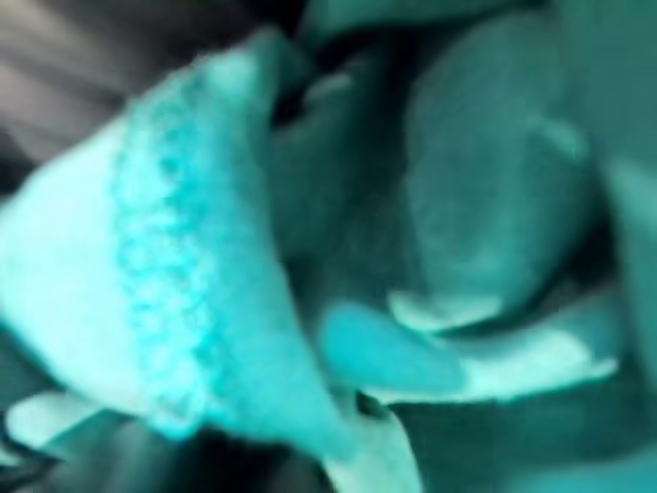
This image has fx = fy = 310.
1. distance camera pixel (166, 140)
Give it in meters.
0.041
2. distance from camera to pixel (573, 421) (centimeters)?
6.2
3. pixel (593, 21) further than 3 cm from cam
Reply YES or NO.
YES
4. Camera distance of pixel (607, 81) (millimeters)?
43
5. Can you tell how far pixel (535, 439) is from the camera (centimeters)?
6.6
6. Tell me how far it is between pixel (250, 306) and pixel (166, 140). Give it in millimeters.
25
